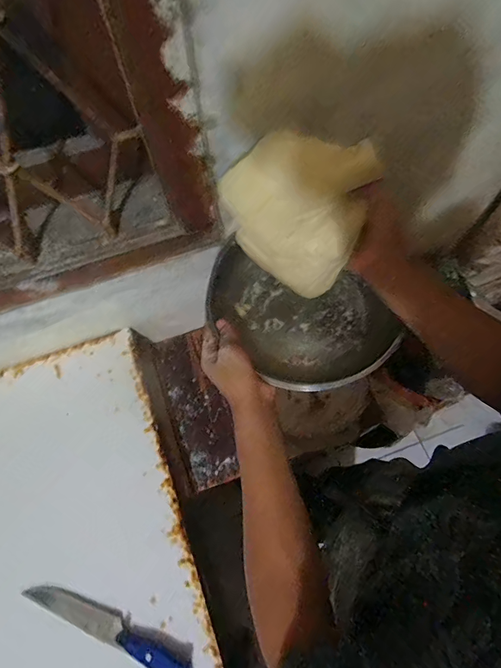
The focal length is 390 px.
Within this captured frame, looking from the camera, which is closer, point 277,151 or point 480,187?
point 277,151

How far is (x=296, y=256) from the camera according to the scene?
385mm

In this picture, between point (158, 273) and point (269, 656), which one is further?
point (158, 273)

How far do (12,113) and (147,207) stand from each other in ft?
0.584

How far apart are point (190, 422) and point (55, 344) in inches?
10.86

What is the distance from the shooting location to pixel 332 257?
38.2 centimetres

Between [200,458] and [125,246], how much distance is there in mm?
399

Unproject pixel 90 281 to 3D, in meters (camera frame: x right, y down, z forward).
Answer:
(-0.230, -0.076, 0.555)

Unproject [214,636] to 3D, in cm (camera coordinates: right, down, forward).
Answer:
(-4.9, 41.4, 52.8)

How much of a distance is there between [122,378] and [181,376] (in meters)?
0.125

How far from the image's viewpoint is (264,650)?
12.96 inches

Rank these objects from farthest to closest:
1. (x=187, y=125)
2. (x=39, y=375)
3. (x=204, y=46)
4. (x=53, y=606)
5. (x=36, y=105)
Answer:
(x=39, y=375) > (x=53, y=606) > (x=36, y=105) > (x=187, y=125) > (x=204, y=46)

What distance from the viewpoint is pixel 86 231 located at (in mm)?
526

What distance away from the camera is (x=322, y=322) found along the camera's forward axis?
1.687ft

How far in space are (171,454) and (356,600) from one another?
1.351 ft

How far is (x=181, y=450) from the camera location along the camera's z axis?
703 mm

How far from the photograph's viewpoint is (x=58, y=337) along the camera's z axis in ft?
2.205

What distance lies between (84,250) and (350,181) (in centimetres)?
35.5

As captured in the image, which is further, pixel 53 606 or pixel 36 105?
pixel 53 606

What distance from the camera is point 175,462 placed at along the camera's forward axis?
27.18 inches

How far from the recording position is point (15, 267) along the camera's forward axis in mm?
496

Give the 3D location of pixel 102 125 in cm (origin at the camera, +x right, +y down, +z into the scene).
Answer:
(-18.1, -25.5, 47.1)

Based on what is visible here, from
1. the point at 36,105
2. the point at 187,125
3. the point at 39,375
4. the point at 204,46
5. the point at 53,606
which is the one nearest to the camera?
the point at 204,46
